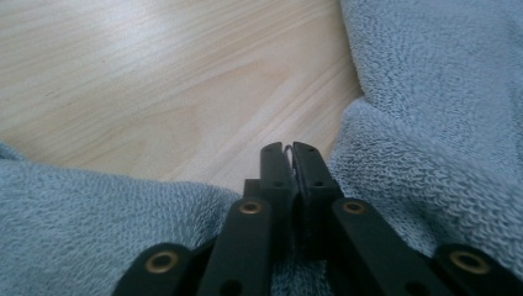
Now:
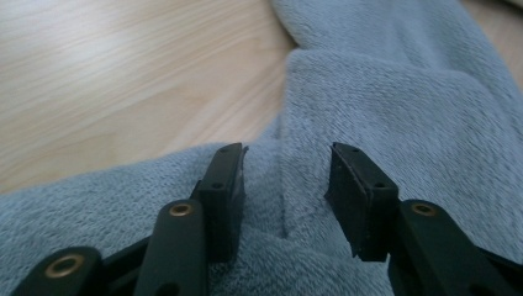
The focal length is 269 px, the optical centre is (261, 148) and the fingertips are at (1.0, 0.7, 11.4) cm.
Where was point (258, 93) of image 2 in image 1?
[335, 73]
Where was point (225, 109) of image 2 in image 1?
[304, 87]
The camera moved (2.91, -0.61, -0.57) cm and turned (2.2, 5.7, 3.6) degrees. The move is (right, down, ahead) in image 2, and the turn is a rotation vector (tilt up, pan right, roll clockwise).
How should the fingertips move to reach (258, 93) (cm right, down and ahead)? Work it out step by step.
Match in image 1: (335, 73)
Lens distortion: small
With the camera's turn undone = (335, 73) rotated by (-2.2, -5.7, -3.6) degrees = (302, 82)
Shift in x = 302 − 258 = 44 px
Pixels from centre = 302 − 261 = 41 px
Depth = (focal length × move right − pixels from centre × move ahead) / shift = (269 × 2.91 − 41 × (-0.57)) / 44 = (782.79 − (-23.37)) / 44 = 806.16 / 44 = 18.3 cm
Right of the camera = (x − centre x) × depth / focal length = (258 − 261) × 18.3 / 269 = -0.2 cm
Down from the camera = (y − centre y) × depth / focal length = (93 − 148) × 18.3 / 269 = -3.7 cm
Offset = (right, down, depth) − fingertips = (-0.2, -3.7, 18.3) − (1.0, 0.7, 11.4) = (-1.2, -4.4, 6.9) cm
Would the fingertips close on that exact spot? no
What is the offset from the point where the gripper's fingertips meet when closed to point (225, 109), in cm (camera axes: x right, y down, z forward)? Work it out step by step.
Match in image 1: (304, 87)
Lens distortion: small
With the camera's turn undone = (304, 87) rotated by (-2.2, -5.7, -3.6) degrees = (273, 97)
Shift in x = 273 − 225 = 48 px
Pixels from centre = 273 − 261 = 12 px
Depth = (focal length × move right − pixels from centre × move ahead) / shift = (269 × 2.91 − 12 × (-0.57)) / 48 = (782.79 − (-6.84)) / 48 = 789.63 / 48 = 16.5 cm
Right of the camera = (x − centre x) × depth / focal length = (225 − 261) × 16.5 / 269 = -2.2 cm
Down from the camera = (y − centre y) × depth / focal length = (109 − 148) × 16.5 / 269 = -2.4 cm
Offset = (right, down, depth) − fingertips = (-2.2, -2.4, 16.5) − (1.0, 0.7, 11.4) = (-3.2, -3.1, 5.1) cm
Would the fingertips close on that exact spot? no
